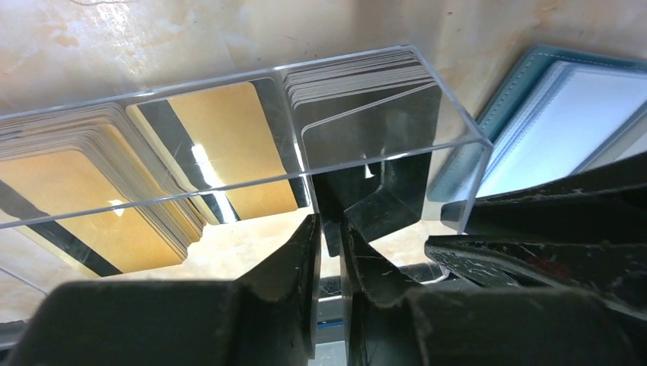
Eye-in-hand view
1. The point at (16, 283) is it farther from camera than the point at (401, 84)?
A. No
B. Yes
B
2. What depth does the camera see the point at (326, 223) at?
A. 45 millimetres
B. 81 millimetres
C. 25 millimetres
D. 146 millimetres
D
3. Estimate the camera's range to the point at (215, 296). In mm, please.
33 millimetres
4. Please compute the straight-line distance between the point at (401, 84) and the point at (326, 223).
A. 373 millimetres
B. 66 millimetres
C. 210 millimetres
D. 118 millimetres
B
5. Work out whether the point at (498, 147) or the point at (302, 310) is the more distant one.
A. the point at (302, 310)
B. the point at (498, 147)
B
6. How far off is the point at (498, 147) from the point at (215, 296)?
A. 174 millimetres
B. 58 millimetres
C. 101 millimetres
A
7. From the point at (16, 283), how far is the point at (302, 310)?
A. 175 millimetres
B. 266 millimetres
B
